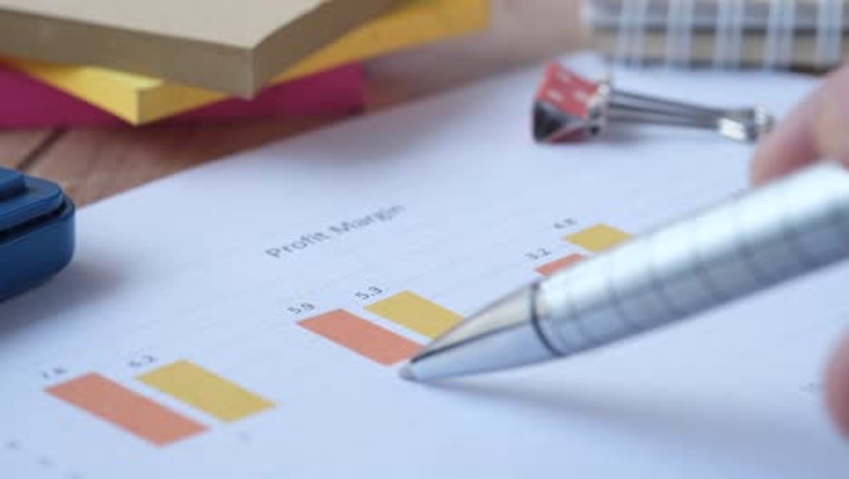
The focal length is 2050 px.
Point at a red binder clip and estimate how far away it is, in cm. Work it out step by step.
Location: (610, 104)
Opposite edges: (534, 102), (773, 122)
Size in the image = √((773 - 534)² + (122 - 102)²) = 240 px
Actual size ≈ 3.6 cm
Depth = focal length × actual size / size in the image = 2050 × 3.6 / 240 = 30.8 cm
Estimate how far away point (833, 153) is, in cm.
19.6
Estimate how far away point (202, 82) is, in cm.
28.3
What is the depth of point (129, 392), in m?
0.225
